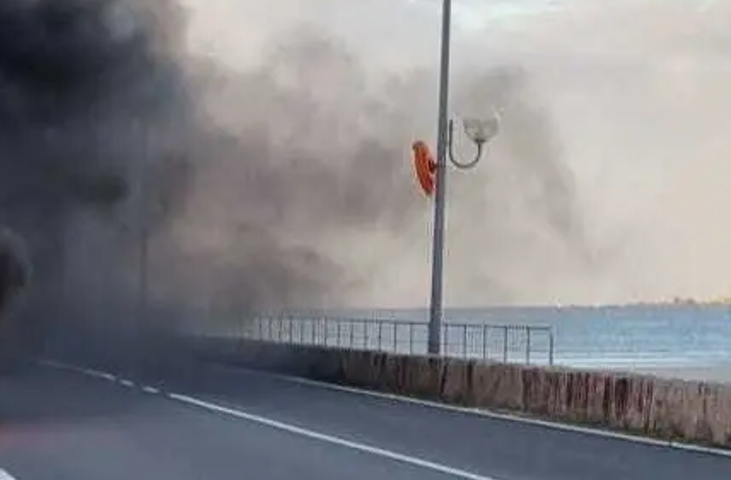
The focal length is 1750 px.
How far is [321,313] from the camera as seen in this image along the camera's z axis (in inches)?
1719

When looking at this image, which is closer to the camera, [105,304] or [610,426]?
[610,426]

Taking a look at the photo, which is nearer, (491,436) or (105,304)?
(491,436)

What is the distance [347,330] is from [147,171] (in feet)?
25.2

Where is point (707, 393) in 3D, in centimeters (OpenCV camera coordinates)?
(362, 163, 1864)

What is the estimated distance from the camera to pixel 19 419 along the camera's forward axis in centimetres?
2204

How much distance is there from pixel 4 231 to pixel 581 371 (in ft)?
27.6

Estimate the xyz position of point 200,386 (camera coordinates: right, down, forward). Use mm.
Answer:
(-2859, 2549, 30297)

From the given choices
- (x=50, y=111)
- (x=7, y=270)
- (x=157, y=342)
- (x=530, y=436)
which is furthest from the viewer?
(x=157, y=342)

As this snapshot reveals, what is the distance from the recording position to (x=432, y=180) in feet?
93.6

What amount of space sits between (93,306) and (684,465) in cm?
3222

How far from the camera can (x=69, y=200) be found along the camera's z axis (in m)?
33.3

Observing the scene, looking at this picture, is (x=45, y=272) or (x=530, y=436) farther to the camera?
(x=45, y=272)

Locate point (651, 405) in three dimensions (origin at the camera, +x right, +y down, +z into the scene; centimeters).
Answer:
(323, 187, 1988)

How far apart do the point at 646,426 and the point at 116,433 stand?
19.6 feet

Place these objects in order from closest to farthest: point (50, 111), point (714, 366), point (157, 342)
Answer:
point (50, 111) → point (157, 342) → point (714, 366)

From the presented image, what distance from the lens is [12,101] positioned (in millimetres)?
27539

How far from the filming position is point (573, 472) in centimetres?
1528

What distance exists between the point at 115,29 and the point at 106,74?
2.58 ft

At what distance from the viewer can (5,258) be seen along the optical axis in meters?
23.4

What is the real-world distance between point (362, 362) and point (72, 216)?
810 centimetres

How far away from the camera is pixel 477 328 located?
36.2 metres

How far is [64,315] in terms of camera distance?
4571cm
